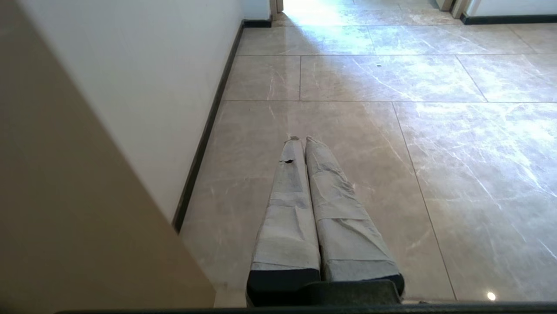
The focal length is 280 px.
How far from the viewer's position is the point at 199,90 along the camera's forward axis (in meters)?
1.07

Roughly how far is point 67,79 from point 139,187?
16.5 cm

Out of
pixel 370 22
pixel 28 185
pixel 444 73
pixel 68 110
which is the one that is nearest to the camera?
pixel 28 185

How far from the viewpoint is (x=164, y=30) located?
768 millimetres

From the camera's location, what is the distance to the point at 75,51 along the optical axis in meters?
0.47

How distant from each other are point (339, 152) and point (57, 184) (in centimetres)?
91.5

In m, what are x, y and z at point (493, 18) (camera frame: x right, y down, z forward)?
(1.285, -0.859, 1.696)

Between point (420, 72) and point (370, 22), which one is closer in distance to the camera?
point (420, 72)

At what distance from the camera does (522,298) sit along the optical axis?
0.70 metres

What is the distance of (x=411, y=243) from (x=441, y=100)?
0.74 m

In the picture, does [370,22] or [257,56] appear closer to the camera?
[257,56]

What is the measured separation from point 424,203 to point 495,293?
0.29m

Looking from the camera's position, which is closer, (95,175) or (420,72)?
(95,175)

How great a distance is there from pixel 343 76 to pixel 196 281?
3.779ft

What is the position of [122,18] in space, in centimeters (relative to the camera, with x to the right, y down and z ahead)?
(-32.9, -30.1, 59.7)

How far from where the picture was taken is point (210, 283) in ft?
2.29

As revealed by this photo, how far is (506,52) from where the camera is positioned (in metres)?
1.50

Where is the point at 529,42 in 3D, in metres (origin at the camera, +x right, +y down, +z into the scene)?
(1.370, -0.648, 1.551)

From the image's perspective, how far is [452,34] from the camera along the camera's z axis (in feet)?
5.44

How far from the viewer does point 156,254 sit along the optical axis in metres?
0.43

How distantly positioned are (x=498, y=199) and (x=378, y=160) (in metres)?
0.38

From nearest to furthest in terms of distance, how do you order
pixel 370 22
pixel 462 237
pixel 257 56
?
1. pixel 462 237
2. pixel 257 56
3. pixel 370 22

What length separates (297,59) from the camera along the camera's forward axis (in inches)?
60.42
